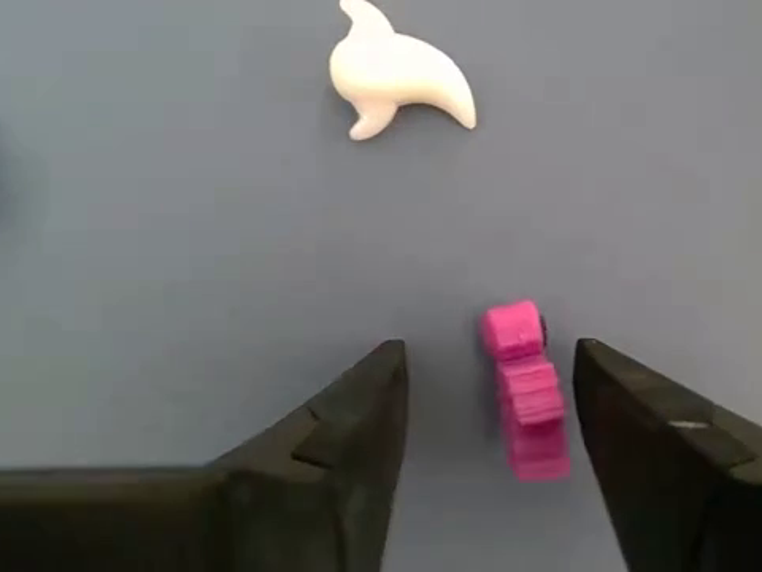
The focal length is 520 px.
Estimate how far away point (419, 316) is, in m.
0.110
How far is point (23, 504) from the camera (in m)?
0.036
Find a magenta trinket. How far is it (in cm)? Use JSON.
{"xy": [523, 390], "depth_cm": 9.8}
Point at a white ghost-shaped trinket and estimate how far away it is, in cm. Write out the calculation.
Position in the image: (399, 86)
Opposite edges: (329, 72), (452, 60)
Apparent span = sqrt((452 - 329)^2 + (72 - 60)^2) = 124 px
Actual span ≈ 2.5 cm
Depth = focal length * actual span / apparent span = 520 * 2.5 / 124 = 10.5 cm
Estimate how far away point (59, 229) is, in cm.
10.1
